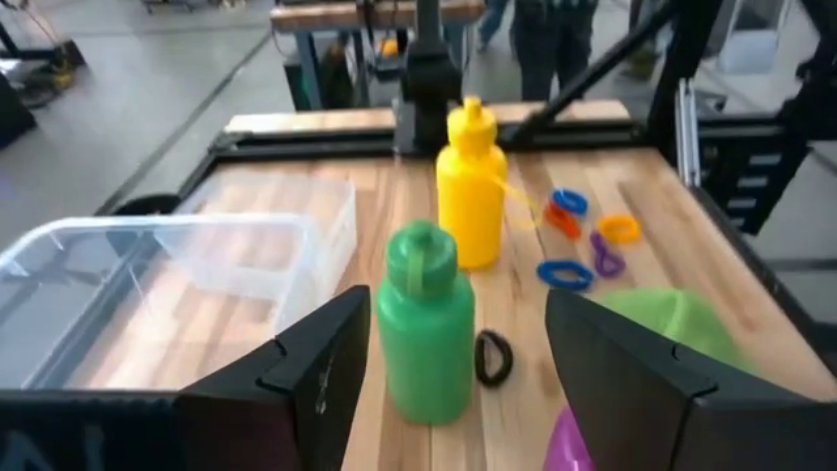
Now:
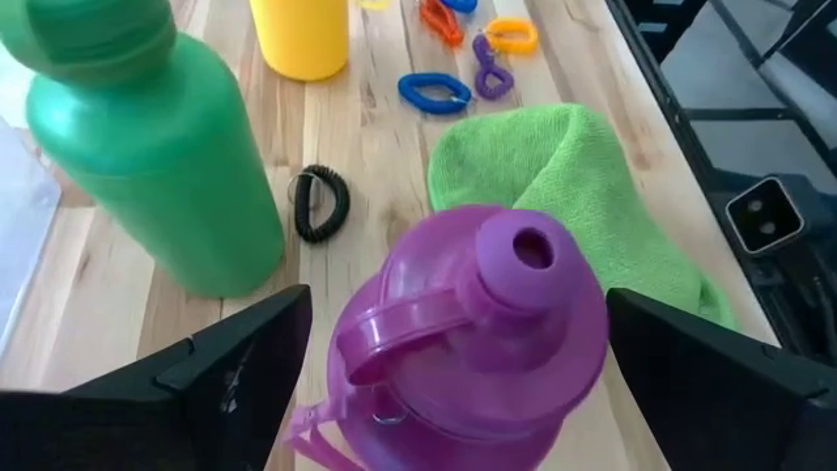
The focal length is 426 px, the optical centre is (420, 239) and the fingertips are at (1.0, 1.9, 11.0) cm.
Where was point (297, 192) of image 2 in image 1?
[476, 349]
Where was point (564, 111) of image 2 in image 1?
[672, 294]
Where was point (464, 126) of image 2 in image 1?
[595, 302]
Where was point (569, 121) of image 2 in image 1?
[677, 300]
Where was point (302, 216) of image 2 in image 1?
[480, 367]
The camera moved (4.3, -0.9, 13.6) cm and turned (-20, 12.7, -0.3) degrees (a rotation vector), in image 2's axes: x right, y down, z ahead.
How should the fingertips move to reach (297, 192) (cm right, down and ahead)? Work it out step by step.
Same point in image 1: (476, 349)
Lens distortion: small
Corrected for the turn = (476, 349) rotated by (20, -12.7, 0.3) degrees = (380, 197)
Shift in x = 380 - 297 = 83 px
Pixels from centre = 380 - 420 = -40 px
Depth = (focal length × move right - pixels from centre × move ahead) / shift = (426 × 4.3 - (-40) × 13.6) / 83 = (1831.8 - (-544)) / 83 = 2375.8 / 83 = 28.6 cm
Right of the camera = (x - centre x) × depth / focal length = (297 - 420) × 28.6 / 426 = -8.3 cm
Down from the camera = (y - centre y) × depth / focal length = (192 - 239) × 28.6 / 426 = -3.2 cm
From the fingertips = (right, down, depth) - fingertips = (-8.3, -3.2, 28.6) - (1.0, 1.9, 11.0) = (-9.3, -5.1, 17.6) cm
Is that point where the fingertips would close? no
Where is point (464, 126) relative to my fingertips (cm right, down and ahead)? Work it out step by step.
Same point in image 1: (595, 302)
Lens distortion: small
Corrected for the turn = (595, 302) rotated by (20, -12.7, 0.3) degrees = (493, 152)
Shift in x = 493 - 464 = 29 px
Pixels from centre = 493 - 420 = 73 px
Depth = (focal length × move right - pixels from centre × move ahead) / shift = (426 × 4.3 - 73 × 13.6) / 29 = (1831.8 - 992.8) / 29 = 839 / 29 = 28.9 cm
Right of the camera = (x - centre x) × depth / focal length = (464 - 420) × 28.9 / 426 = 3.0 cm
Down from the camera = (y - centre y) × depth / focal length = (126 - 239) × 28.9 / 426 = -7.7 cm
From the fingertips = (right, down, depth) - fingertips = (3.0, -7.7, 28.9) - (1.0, 1.9, 11.0) = (2.0, -9.6, 17.9) cm
Is that point where the fingertips would close? no
